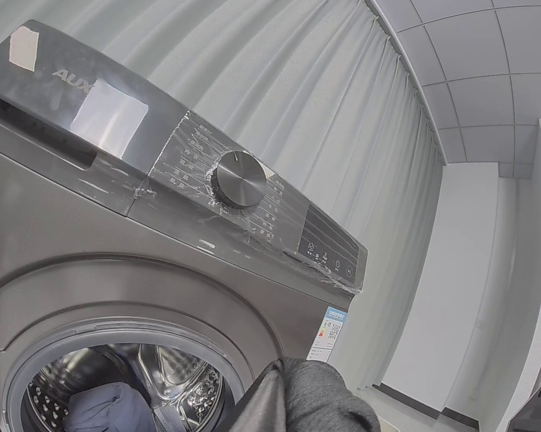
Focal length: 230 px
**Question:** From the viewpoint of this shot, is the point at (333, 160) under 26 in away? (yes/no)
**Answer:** No

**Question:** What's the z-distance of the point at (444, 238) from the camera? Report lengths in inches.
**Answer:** Roughly 81.5 in.

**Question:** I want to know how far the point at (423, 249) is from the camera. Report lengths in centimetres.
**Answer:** Roughly 207.8 cm.

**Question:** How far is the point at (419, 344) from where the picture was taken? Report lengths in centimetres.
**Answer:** 173.1 cm or so.

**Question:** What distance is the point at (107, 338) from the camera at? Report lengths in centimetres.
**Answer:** Depth: 16.7 cm.

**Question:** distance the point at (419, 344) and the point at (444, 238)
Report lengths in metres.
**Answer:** Looks like 1.187 m.

